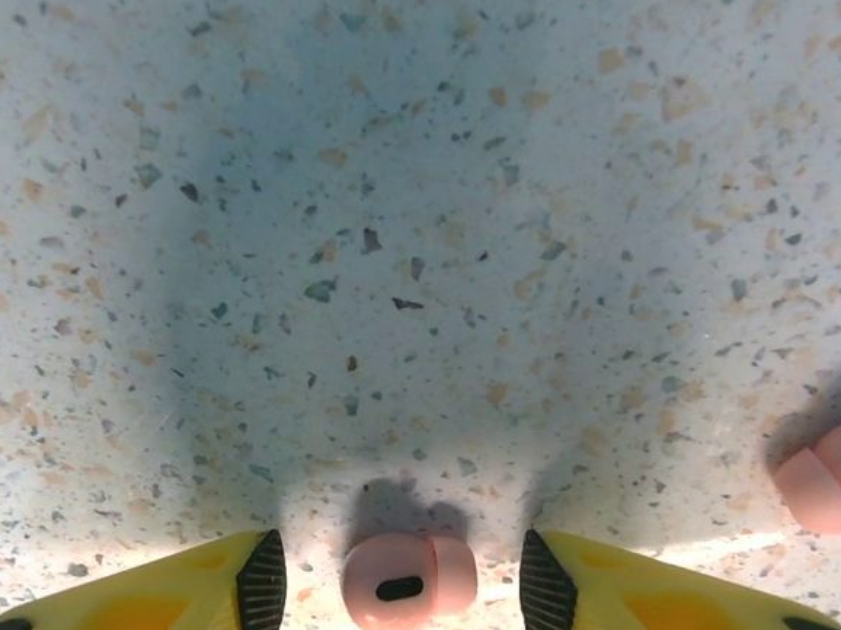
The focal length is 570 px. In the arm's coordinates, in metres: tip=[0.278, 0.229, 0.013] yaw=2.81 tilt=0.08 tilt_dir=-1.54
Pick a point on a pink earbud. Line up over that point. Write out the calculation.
Pink earbud: at (402, 579)
Where the gripper would land: (401, 560)
Gap right in the image ≈ 0.000 m
Gap up in the image ≈ 0.003 m
Image right, in the arm's axes = (cos(yaw), sin(yaw)) = (cos(2.81), sin(2.81)) = (-0.946, 0.326)
Image up, in the arm's axes = (-sin(yaw), cos(yaw)) = (-0.326, -0.946)
Move = gap right * image right + gap up * image up = 0.000 * (-0.946, 0.326) + 0.003 * (-0.326, -0.946) = (-0.001, -0.003) m
Goal = tip + move = (0.278, 0.229) + (-0.001, -0.003) = (0.277, 0.226) m
Length of the move = sqrt((-0.001)^2 + (-0.003)^2) = 0.003 m
Already lined up (within 0.02 m)? 0.003 < 0.02, so yes
